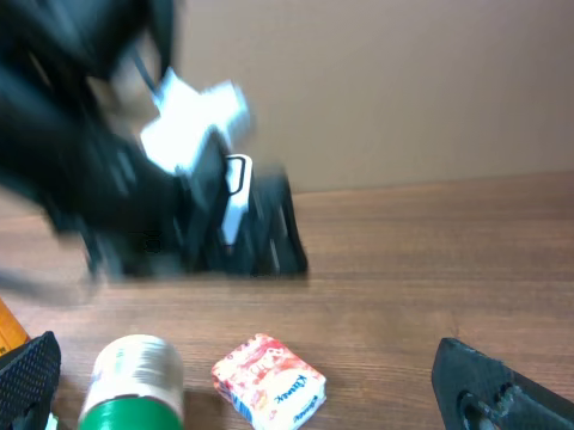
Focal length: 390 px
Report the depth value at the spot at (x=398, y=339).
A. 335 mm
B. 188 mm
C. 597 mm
A. 335 mm
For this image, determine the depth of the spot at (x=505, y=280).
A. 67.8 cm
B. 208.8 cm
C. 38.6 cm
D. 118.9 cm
C. 38.6 cm
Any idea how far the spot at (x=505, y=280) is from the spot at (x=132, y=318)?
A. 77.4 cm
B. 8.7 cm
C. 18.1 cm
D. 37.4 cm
D. 37.4 cm
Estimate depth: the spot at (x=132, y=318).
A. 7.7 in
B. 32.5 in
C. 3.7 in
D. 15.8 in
D. 15.8 in
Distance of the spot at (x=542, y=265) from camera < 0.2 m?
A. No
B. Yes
A. No
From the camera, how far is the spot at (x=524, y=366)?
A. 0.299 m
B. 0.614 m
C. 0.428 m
A. 0.299 m
